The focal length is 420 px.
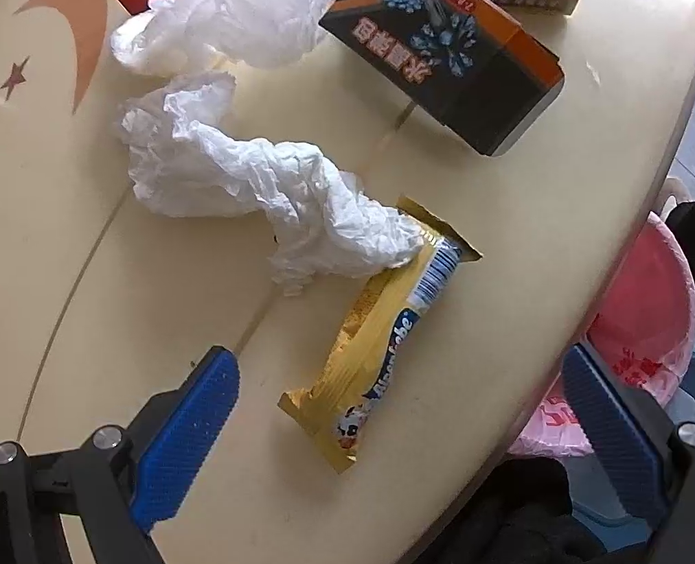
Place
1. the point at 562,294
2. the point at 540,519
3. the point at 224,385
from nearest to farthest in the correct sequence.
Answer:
the point at 224,385
the point at 562,294
the point at 540,519

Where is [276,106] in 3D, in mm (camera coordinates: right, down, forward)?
(-35, -82, 187)

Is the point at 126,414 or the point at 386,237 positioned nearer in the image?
the point at 386,237

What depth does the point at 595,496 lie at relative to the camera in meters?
0.555

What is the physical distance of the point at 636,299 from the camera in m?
0.404

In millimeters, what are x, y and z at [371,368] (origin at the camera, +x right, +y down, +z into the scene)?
(8, 30, 145)

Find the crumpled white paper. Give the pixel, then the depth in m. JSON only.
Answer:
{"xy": [240, 178], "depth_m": 0.142}

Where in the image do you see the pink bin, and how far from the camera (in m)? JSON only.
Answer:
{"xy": [645, 342], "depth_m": 0.380}

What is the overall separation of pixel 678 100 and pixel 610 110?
49mm

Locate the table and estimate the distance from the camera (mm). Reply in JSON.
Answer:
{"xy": [61, 274], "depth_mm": 203}

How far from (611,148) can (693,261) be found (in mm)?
387

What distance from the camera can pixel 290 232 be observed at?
160 millimetres

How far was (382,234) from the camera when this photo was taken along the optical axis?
0.477 feet

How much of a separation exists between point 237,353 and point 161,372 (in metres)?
0.045

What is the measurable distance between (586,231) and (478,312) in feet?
0.199

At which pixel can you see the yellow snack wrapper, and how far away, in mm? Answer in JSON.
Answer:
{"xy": [384, 342], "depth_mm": 144}

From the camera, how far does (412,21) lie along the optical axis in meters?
0.140

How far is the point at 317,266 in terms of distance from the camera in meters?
0.164

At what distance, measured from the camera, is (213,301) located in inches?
7.34

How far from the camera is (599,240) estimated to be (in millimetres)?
162
